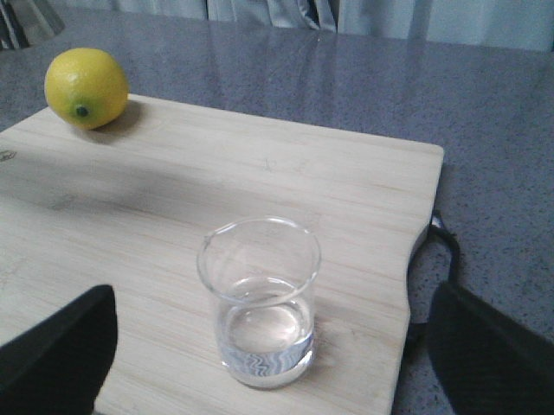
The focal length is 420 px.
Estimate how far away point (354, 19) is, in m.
0.650
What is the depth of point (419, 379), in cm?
21.0
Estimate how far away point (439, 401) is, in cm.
20.1
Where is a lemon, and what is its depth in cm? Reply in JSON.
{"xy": [85, 86], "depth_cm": 35.1}
